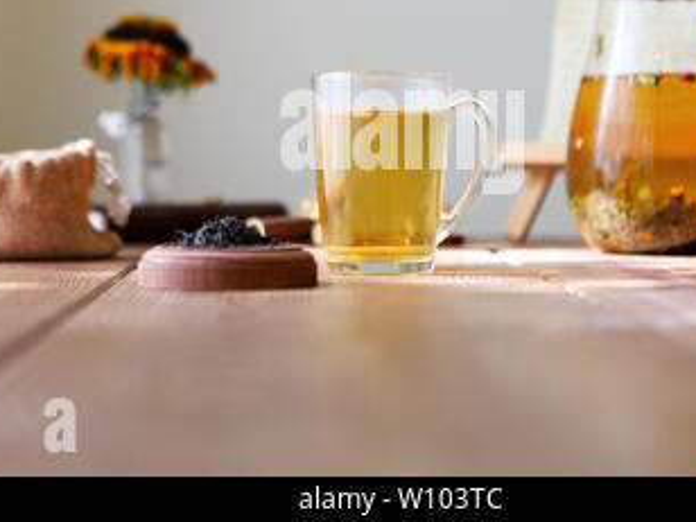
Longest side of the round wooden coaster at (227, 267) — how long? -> Around 91mm
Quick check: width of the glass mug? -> Around 95mm
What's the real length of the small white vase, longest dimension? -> Around 108mm
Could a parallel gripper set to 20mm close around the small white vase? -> Nope
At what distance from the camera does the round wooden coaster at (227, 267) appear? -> Around 922mm
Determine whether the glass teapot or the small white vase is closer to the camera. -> The glass teapot
